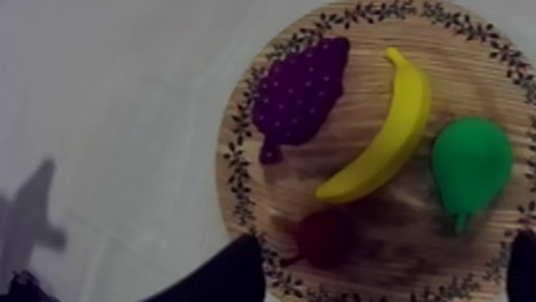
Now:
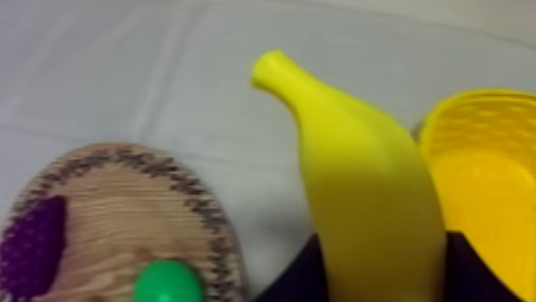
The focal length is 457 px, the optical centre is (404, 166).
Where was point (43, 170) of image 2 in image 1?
[321, 9]
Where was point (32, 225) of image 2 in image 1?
[311, 62]
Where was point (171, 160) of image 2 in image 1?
[491, 27]
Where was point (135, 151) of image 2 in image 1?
[447, 9]
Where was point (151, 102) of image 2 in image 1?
out of view
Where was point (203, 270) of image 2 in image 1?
[519, 146]
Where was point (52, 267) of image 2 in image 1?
[324, 114]
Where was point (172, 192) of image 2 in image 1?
[491, 60]
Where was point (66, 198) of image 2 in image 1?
[350, 42]
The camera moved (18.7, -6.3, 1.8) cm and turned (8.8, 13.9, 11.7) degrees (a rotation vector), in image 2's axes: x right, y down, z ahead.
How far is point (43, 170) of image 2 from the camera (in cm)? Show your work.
Match in image 1: (321, 9)
Lens distortion: too large to triangulate
Estimated depth ≈ 37.6 cm
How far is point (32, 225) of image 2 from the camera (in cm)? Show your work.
Match in image 1: (311, 62)
Lens distortion: too large to triangulate
Estimated depth ≈ 32.9 cm
